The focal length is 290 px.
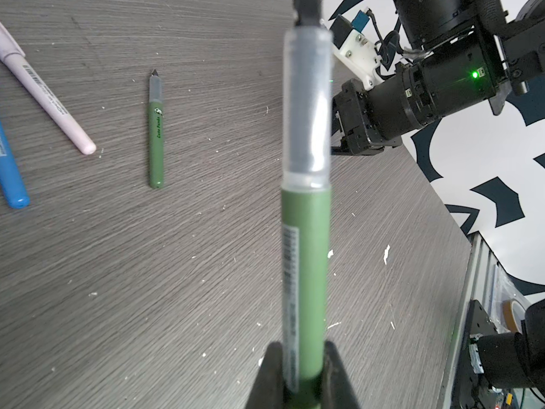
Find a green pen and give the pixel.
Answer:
(306, 241)

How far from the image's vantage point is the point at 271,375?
0.078 meters

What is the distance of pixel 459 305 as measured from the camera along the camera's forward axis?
45.5cm

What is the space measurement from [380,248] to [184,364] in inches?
11.43

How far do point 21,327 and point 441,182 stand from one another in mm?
729

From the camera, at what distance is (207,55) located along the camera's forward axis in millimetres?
358

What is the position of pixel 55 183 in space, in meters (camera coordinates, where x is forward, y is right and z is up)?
(0.210, -0.149, 0.014)

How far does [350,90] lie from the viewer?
27.9 cm

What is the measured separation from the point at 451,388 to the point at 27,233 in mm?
462

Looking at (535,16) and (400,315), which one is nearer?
(535,16)

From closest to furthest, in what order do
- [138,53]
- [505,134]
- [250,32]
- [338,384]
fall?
[338,384], [138,53], [250,32], [505,134]

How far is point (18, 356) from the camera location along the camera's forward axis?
16.7cm

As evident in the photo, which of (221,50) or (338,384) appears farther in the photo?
(221,50)

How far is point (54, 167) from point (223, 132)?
0.154m

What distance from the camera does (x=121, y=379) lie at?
0.186 m

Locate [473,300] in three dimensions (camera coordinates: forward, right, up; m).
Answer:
(0.468, 0.350, -0.156)

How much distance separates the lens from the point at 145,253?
0.223 metres

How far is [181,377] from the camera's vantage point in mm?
202
